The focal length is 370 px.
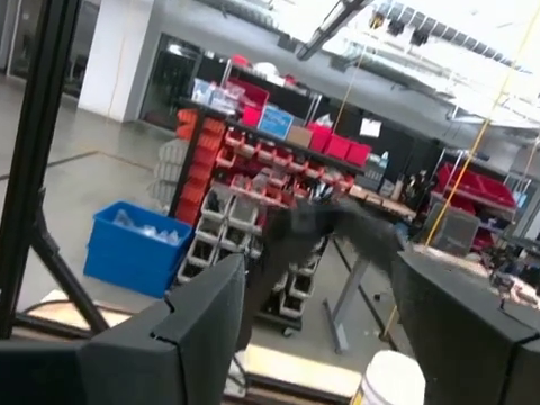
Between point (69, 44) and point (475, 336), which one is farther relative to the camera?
point (69, 44)

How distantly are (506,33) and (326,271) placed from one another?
9.736 ft

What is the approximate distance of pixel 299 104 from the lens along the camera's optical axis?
12.512 feet

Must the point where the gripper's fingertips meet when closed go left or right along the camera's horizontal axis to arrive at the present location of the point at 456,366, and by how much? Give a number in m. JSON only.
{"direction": "right", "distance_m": 0.024}

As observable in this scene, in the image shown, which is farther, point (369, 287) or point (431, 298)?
point (369, 287)

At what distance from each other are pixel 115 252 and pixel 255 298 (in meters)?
1.849

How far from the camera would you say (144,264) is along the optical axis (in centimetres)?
220.9

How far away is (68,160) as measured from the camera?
3938 millimetres

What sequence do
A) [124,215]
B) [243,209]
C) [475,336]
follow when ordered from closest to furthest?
[475,336]
[243,209]
[124,215]

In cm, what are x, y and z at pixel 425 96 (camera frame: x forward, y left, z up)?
(482.7, -210.1, 143.2)

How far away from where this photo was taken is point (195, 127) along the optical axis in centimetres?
245.8

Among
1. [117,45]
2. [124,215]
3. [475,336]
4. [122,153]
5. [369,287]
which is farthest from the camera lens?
[117,45]

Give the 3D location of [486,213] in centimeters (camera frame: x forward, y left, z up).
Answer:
(440.7, -268.8, -13.3)

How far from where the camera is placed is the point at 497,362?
6.0 cm

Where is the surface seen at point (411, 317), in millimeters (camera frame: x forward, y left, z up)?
(91, -36, -29)

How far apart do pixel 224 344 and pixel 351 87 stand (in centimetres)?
519.7

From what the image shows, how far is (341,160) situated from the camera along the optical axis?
7.302 ft

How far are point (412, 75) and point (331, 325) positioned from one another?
358.5 cm

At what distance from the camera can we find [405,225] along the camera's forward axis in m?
2.997

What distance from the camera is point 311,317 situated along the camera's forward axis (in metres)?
2.746

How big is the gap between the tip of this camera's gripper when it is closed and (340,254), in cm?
423.7

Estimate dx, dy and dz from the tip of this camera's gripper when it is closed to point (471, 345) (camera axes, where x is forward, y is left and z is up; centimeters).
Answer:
(-4.2, -2.4, -0.8)

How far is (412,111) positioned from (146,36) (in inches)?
152.31

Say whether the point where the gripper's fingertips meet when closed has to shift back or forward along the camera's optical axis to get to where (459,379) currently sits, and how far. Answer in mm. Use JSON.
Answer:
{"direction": "back", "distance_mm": 37}

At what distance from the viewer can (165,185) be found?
8.711ft

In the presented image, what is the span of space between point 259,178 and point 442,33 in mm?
2872

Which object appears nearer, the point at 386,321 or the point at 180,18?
the point at 386,321
